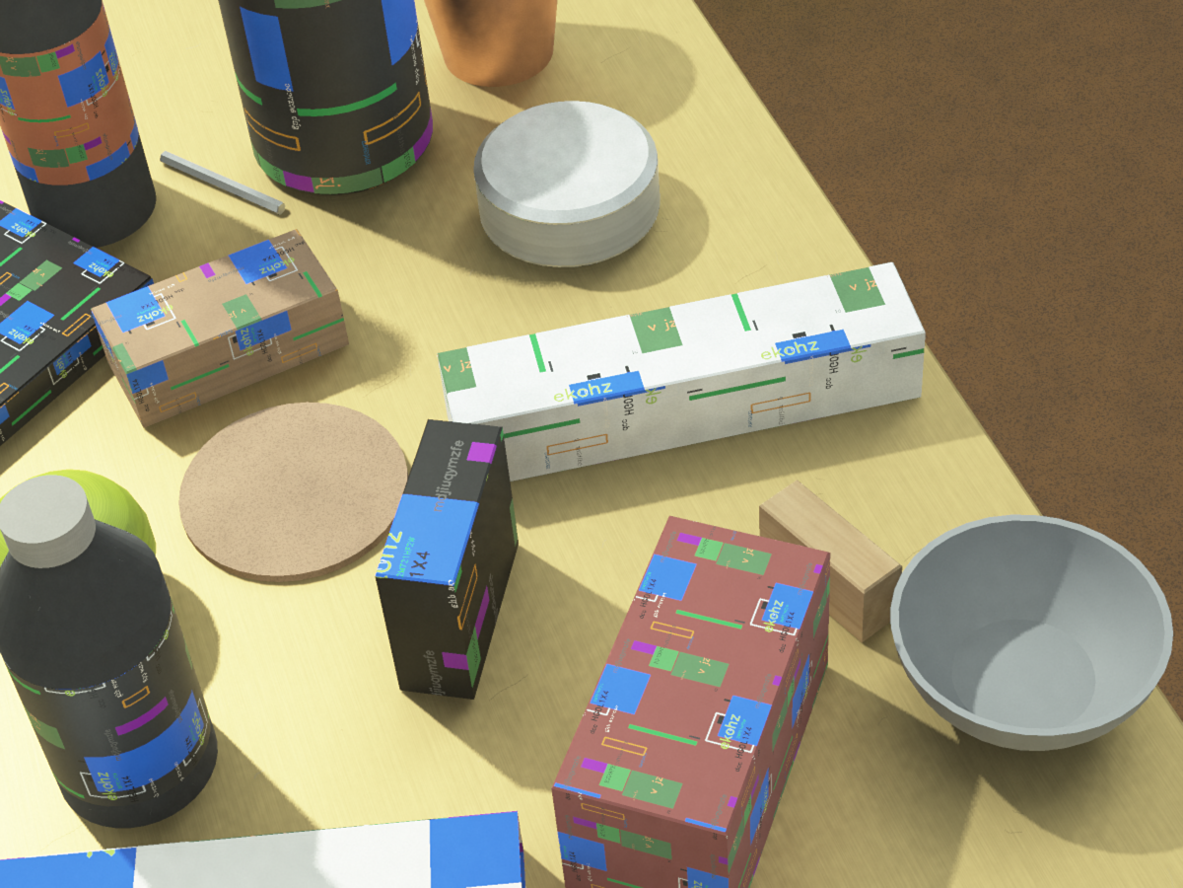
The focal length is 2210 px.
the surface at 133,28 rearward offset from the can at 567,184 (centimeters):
16
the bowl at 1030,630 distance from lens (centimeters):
86
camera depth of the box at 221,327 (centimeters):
95
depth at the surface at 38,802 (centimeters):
84
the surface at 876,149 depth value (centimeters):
238
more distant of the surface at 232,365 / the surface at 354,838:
surface at 232,365
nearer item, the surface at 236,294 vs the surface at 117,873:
surface at 117,873
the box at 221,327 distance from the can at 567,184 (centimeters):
17
